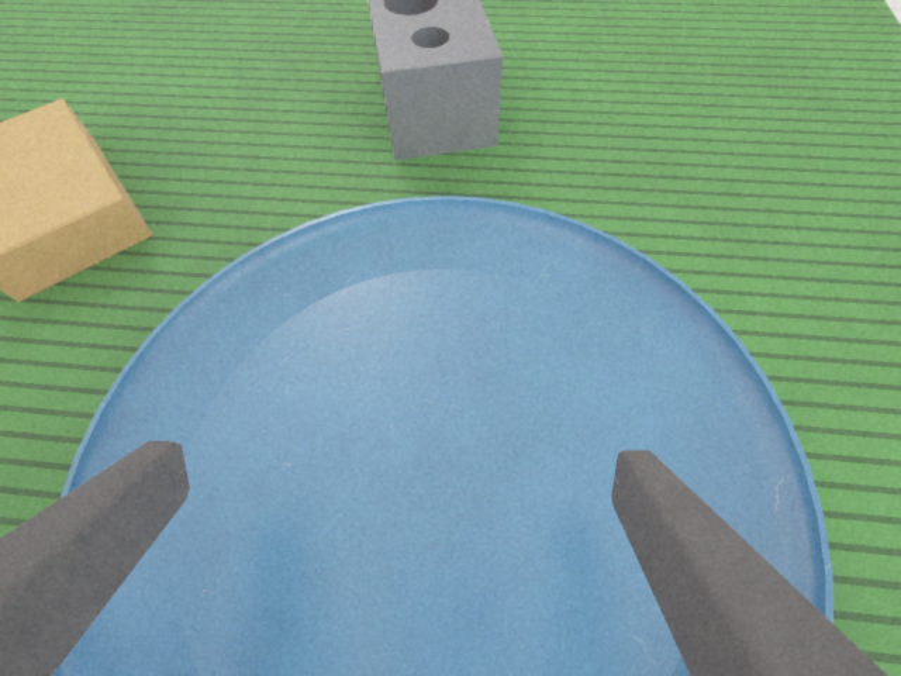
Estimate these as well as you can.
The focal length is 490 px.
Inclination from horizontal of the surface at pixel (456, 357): 0°
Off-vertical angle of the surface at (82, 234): 0°
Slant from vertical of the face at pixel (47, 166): 90°
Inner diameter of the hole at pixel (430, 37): 1.6 cm
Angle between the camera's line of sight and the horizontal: 60°
